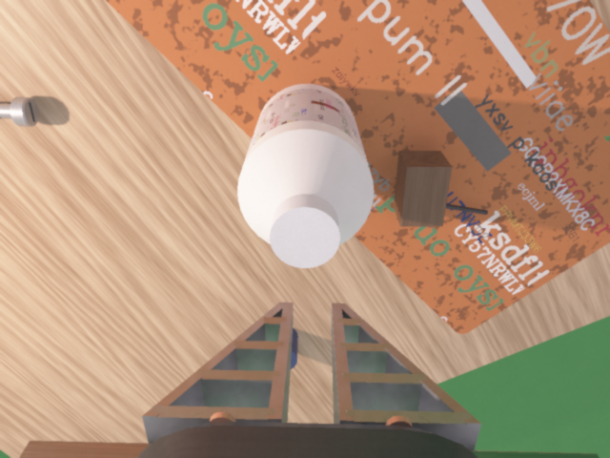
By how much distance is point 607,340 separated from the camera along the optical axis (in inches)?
55.47

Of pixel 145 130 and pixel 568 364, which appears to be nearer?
pixel 145 130

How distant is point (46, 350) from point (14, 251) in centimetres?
10.5

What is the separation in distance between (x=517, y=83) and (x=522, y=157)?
53mm

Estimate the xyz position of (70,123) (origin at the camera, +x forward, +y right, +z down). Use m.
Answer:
(0.323, -0.161, -0.072)

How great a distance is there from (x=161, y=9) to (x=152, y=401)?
34.9 centimetres

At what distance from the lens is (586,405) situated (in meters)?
1.544

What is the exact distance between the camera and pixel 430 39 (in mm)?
295

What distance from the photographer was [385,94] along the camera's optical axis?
311 mm

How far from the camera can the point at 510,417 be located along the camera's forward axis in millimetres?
1576

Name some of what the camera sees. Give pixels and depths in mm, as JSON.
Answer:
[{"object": "block", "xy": [421, 188], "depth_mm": 308}, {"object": "bottle", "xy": [306, 176], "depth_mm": 212}, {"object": "bolt", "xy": [21, 112], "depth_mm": 300}]

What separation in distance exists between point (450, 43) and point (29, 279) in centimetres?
36.5

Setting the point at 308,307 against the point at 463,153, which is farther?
the point at 308,307

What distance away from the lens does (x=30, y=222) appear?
0.361 m

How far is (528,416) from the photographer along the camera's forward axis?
1573 mm

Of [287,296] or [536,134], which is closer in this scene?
[536,134]

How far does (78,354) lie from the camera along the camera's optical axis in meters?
0.426

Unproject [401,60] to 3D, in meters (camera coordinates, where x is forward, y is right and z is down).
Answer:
(0.301, 0.062, -0.107)
